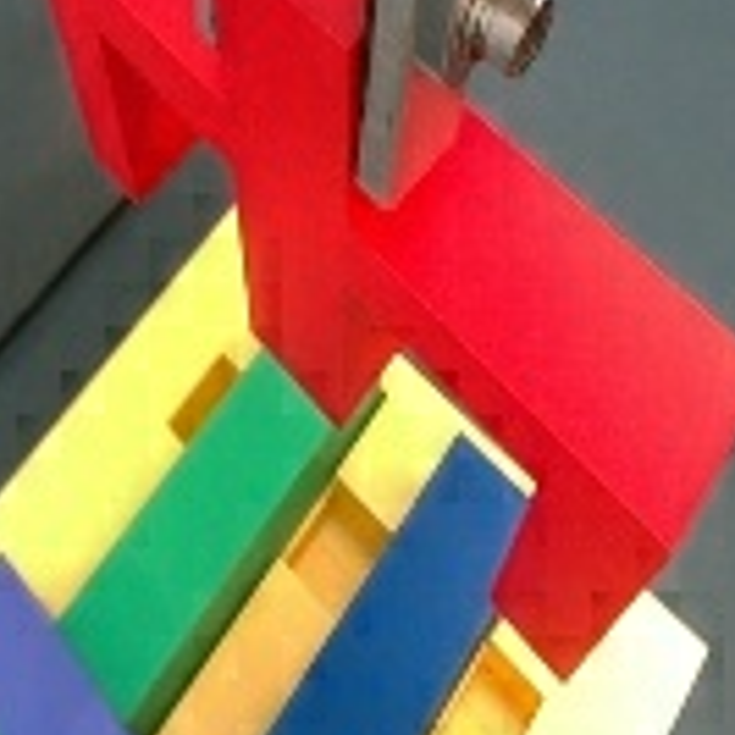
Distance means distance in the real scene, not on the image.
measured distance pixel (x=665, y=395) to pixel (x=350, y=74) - 0.064 meters
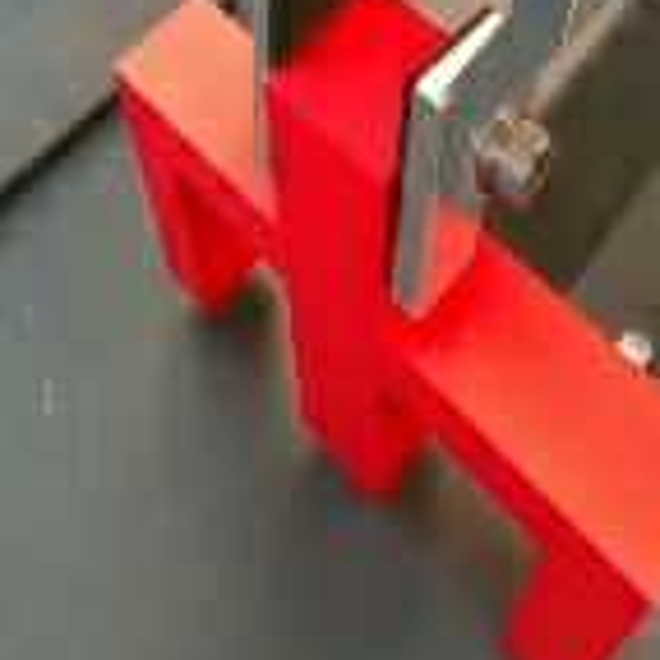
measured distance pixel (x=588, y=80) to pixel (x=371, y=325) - 0.125 meters
